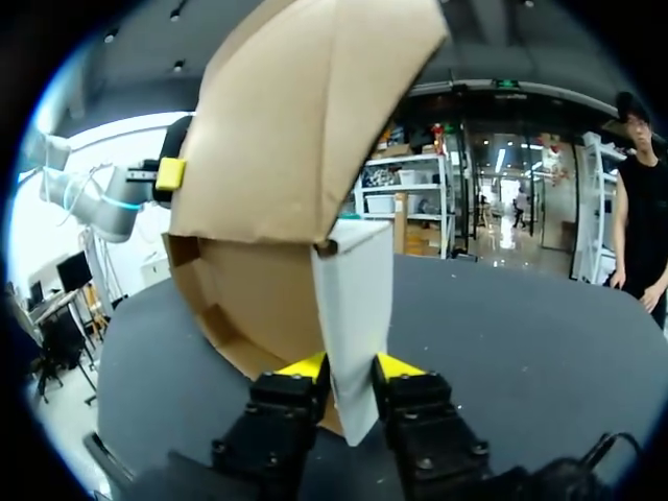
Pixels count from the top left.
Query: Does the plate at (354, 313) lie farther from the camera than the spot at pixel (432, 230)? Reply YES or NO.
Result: NO
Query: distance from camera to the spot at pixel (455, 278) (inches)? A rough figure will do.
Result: Roughly 15 in from the viewpoint.
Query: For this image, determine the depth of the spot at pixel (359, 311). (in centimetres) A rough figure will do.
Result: Estimated at 8 cm.
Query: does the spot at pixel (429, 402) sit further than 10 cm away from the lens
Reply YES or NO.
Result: NO
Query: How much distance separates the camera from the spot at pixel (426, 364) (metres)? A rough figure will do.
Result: I'd estimate 0.18 m.
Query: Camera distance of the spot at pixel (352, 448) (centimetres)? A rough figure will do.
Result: 11 cm.
